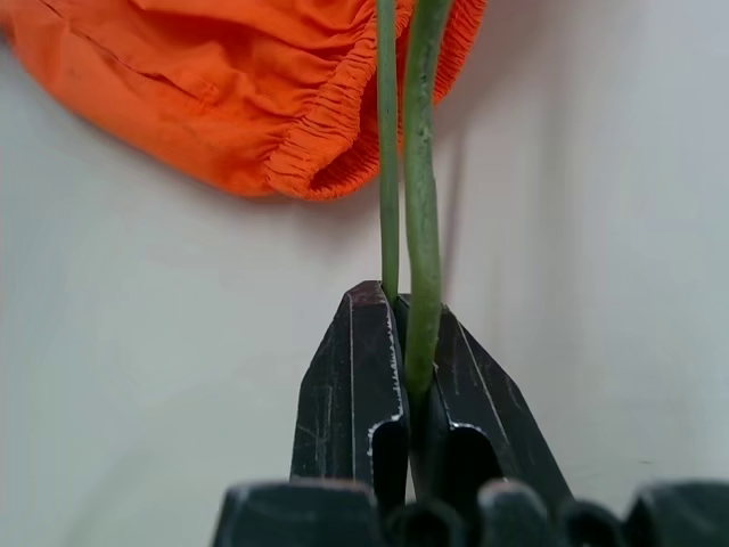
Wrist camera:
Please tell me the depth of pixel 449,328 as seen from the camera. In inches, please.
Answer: 2.8 inches from the camera.
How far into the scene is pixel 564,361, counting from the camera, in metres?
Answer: Its depth is about 0.127 metres.
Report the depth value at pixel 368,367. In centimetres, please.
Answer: It's 6.5 centimetres away.
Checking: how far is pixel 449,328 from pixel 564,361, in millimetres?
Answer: Around 73 millimetres.
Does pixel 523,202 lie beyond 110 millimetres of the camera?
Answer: Yes
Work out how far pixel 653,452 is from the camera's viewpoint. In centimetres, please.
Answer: Roughly 11.4 centimetres.
